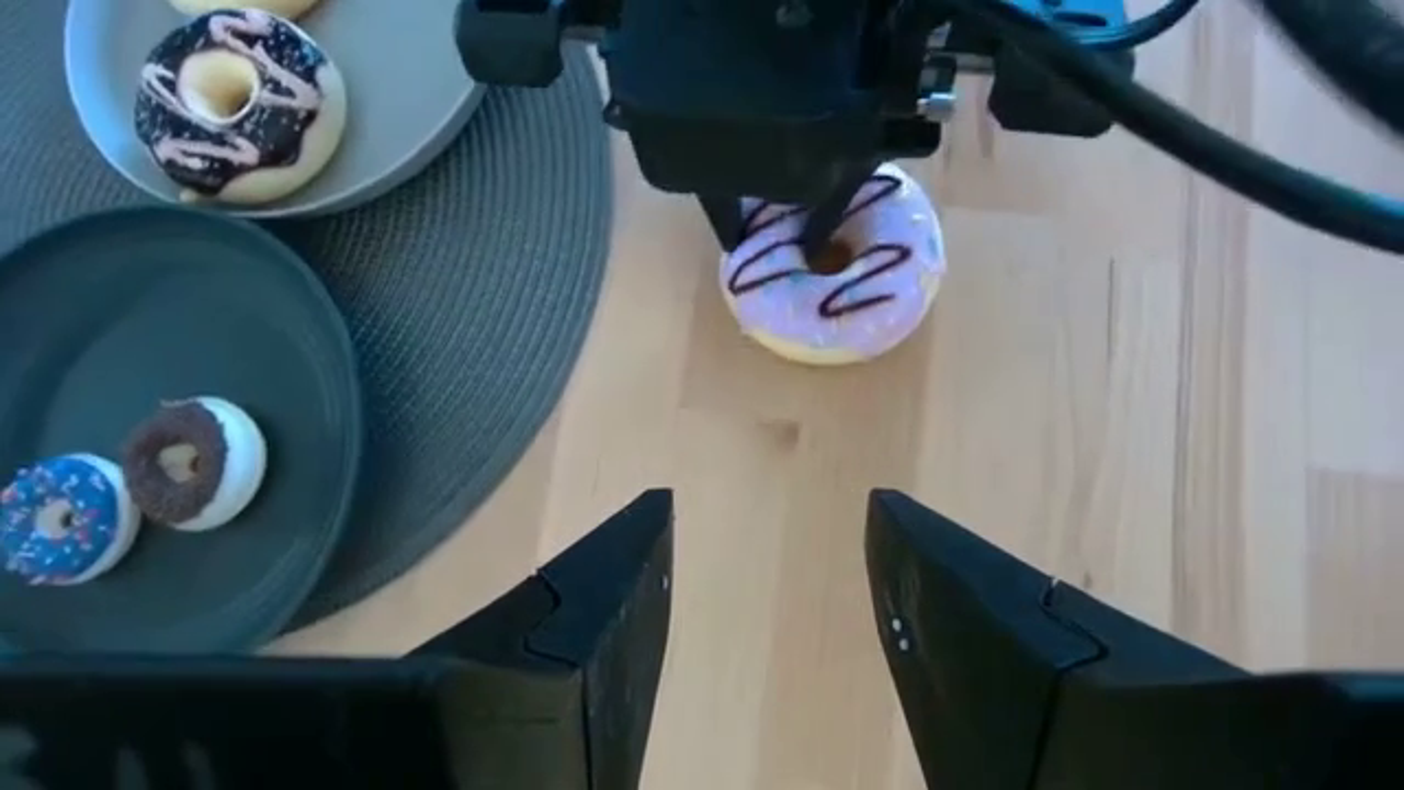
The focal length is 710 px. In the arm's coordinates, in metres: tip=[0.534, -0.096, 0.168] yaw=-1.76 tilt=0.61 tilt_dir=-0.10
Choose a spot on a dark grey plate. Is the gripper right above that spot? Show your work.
Dark grey plate: pixel (163, 306)
Where the gripper would land: (766, 563)
Gap right in the image ≈ -0.248 m
Gap up in the image ≈ 0.105 m
Image right, in the arm's axes = (cos(yaw), sin(yaw)) = (cos(-1.76), sin(-1.76)) = (-0.188, -0.982)
Image up, in the arm's axes = (-sin(yaw), cos(yaw)) = (0.982, -0.188)
Move = gap right × image right + gap up × image up = -0.248 × (-0.188, -0.982) + 0.105 × (0.982, -0.188) = (0.150, 0.224) m
New position = tip + move = (0.534, -0.096) + (0.150, 0.224) = (0.684, 0.128) m
Length of the move = √(0.150² + 0.224²) = 0.270 m
Lined up (within 0.02 m)? 0.270 ≥ 0.02, so no
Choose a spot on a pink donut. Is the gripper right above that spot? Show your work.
Pink donut: pixel (830, 319)
Where the gripper would land: (766, 563)
Gap right in the image ≈ 0.025 m
Gap up in the image ≈ 0.086 m
Image right, in the arm's axes = (cos(yaw), sin(yaw)) = (cos(-1.76), sin(-1.76)) = (-0.188, -0.982)
Image up, in the arm's axes = (-sin(yaw), cos(yaw)) = (0.982, -0.188)
Move = gap right × image right + gap up × image up = 0.025 × (-0.188, -0.982) + 0.086 × (0.982, -0.188) = (0.080, -0.041) m
New position = tip + move = (0.534, -0.096) + (0.080, -0.041) = (0.614, -0.137) m
Length of the move = √(0.080² + (-0.041)²) = 0.090 m
Lined up (within 0.02 m)? 0.090 ≥ 0.02, so no
